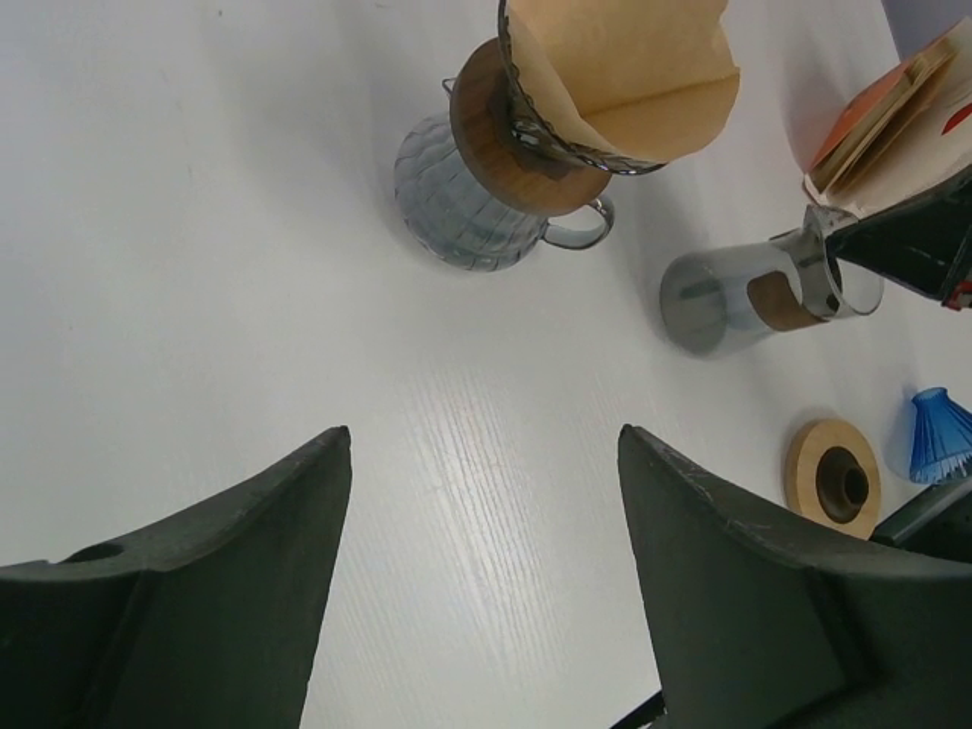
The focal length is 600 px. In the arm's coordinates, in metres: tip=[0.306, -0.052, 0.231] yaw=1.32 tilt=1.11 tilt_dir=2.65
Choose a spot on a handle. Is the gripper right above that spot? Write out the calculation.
Handle: pixel (565, 239)
Where the gripper would land: (327, 462)
Offset right in the image: about 0.152 m
Offset up in the image: about 0.153 m
Image right, in the arm's axes = (cos(yaw), sin(yaw)) = (cos(1.32), sin(1.32)) = (0.248, 0.969)
Image up, in the arm's axes = (-sin(yaw), cos(yaw)) = (-0.969, 0.248)
Move = offset right * image right + offset up * image up = 0.152 * (0.248, 0.969) + 0.153 * (-0.969, 0.248) = (-0.111, 0.185) m
New position = tip + move = (0.306, -0.052) + (-0.111, 0.185) = (0.195, 0.133) m
Distance to move = sqrt((-0.111)^2 + 0.185^2) = 0.216 m
Lined up (within 0.02 m)? 0.216 >= 0.02, so no
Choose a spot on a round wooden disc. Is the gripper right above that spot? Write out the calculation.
Round wooden disc: pixel (538, 186)
Where the gripper would land: (327, 462)
Offset right in the image: about 0.085 m
Offset up in the image: about 0.143 m
Image right, in the arm's axes = (cos(yaw), sin(yaw)) = (cos(1.32), sin(1.32)) = (0.248, 0.969)
Image up, in the arm's axes = (-sin(yaw), cos(yaw)) = (-0.969, 0.248)
Move = offset right * image right + offset up * image up = 0.085 * (0.248, 0.969) + 0.143 * (-0.969, 0.248) = (-0.117, 0.118) m
New position = tip + move = (0.306, -0.052) + (-0.117, 0.118) = (0.189, 0.066) m
Distance to move = sqrt((-0.117)^2 + 0.118^2) = 0.166 m
Lined up (within 0.02 m)? 0.166 >= 0.02, so no
